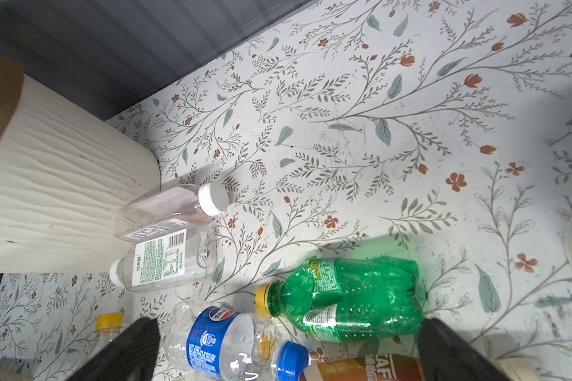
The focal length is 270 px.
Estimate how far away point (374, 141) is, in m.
0.307
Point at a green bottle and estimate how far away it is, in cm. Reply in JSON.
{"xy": [347, 300], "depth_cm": 22.6}
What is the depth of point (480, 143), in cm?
25.7
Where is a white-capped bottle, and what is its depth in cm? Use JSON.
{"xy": [185, 204], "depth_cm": 33.7}
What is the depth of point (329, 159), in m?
0.326
